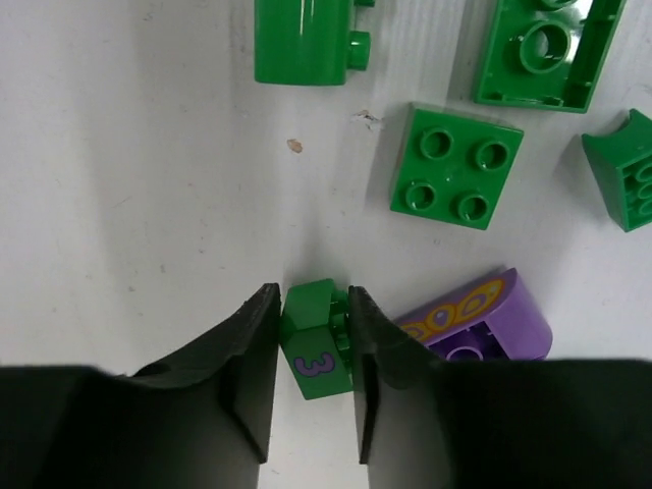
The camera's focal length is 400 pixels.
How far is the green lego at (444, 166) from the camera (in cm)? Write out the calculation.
Actual size: about 3.1 cm
Opposite edges: (400, 156), (505, 182)
Apparent size = sqrt((505 - 400)^2 + (182 - 156)^2) = 108 px
Depth = focal length * actual size / apparent size = 400 * 3.1 / 108 = 11.5 cm
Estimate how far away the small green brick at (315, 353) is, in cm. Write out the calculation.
Actual size: about 4.3 cm
Opposite edges: (312, 282), (318, 398)
Apparent size = sqrt((318 - 312)^2 + (398 - 282)^2) = 116 px
Depth = focal length * actual size / apparent size = 400 * 4.3 / 116 = 14.8 cm
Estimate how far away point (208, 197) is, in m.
0.150
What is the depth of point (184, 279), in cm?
16.8
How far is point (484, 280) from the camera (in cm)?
15.1
